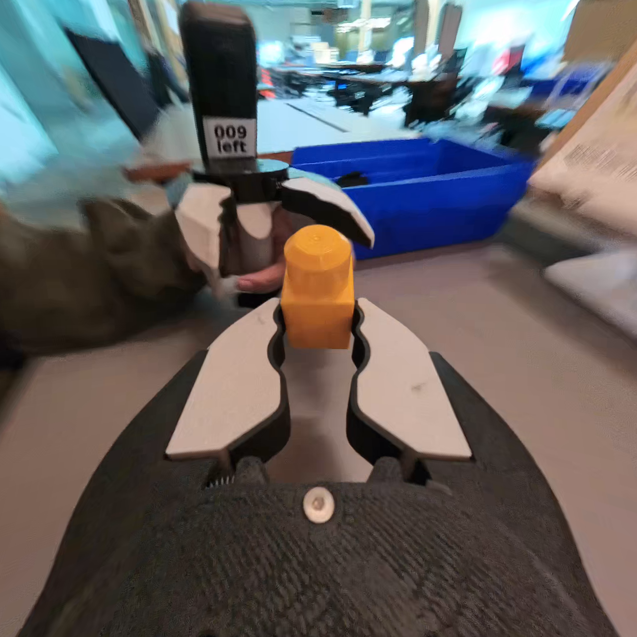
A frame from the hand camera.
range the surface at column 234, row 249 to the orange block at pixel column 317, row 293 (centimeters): 14.7
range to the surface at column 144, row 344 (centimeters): 27.5
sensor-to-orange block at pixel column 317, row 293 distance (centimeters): 10.9
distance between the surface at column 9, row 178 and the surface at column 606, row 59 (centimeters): 537.0
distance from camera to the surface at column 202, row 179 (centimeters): 18.5
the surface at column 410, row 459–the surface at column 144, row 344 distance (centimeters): 29.2
